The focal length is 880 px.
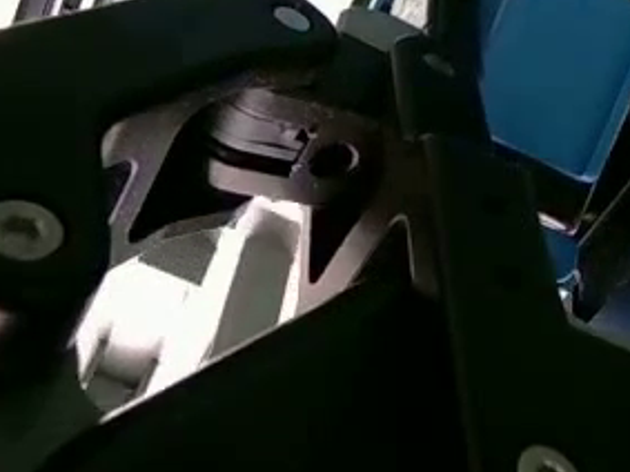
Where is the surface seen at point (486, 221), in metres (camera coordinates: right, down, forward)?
(0.017, -0.001, 0.088)

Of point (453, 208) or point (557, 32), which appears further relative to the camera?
point (557, 32)

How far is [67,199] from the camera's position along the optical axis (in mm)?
77

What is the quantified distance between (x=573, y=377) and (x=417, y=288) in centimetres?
1.8

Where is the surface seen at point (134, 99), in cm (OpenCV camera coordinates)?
(-1.7, -1.3, 8.9)

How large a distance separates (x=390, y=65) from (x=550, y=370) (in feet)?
0.172

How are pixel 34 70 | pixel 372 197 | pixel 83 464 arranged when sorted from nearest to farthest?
pixel 83 464 < pixel 34 70 < pixel 372 197

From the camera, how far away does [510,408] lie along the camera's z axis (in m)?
0.071

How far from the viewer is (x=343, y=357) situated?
0.079m

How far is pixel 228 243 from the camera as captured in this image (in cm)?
55.0

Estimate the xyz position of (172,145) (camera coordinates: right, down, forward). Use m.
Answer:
(-0.016, -0.011, 0.107)

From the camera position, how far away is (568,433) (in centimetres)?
7.2

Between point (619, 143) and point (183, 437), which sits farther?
point (619, 143)

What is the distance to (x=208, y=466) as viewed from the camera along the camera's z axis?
0.223ft

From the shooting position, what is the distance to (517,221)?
90 millimetres

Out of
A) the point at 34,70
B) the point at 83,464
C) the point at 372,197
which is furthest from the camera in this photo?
the point at 372,197

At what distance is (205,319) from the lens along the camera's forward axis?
572 millimetres

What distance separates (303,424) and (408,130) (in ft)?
0.130

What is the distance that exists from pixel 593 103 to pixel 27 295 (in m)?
0.083

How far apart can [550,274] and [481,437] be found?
0.076 feet

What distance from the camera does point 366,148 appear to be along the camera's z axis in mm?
110

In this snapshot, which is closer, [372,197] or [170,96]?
[170,96]

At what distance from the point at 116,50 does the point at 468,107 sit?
42mm
